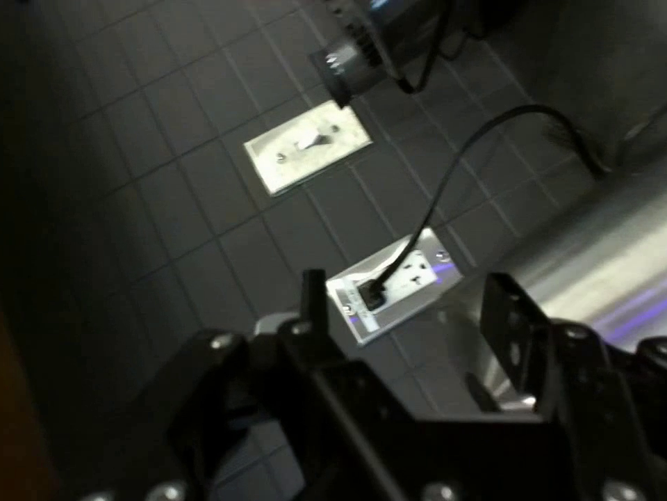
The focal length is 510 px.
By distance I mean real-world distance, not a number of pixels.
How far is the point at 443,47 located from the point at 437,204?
0.135m

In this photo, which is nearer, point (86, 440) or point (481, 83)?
point (86, 440)

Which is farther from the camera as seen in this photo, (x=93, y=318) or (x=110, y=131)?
(x=110, y=131)

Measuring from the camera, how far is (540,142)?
18.98 inches

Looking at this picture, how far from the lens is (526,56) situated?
0.485 metres

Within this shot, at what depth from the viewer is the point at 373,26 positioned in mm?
343

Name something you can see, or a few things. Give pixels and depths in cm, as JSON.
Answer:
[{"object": "wall outlet", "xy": [394, 286], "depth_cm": 44.7}, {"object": "steel kettle", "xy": [654, 243], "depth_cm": 22.7}]

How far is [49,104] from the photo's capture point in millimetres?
549

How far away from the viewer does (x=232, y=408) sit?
0.113 meters

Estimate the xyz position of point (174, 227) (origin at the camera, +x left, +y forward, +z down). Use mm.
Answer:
(153, 487, -22)

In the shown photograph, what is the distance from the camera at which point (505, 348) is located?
158mm

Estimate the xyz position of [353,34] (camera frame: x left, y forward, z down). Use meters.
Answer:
(-0.014, 0.358, -0.151)

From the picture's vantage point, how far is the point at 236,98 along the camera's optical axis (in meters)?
0.531

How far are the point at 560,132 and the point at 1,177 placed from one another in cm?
56.1

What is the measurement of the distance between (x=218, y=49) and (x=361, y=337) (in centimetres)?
34.9

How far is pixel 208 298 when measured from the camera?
46.3cm

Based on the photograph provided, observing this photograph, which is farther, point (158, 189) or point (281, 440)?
point (158, 189)

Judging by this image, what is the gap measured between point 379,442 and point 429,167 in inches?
16.85
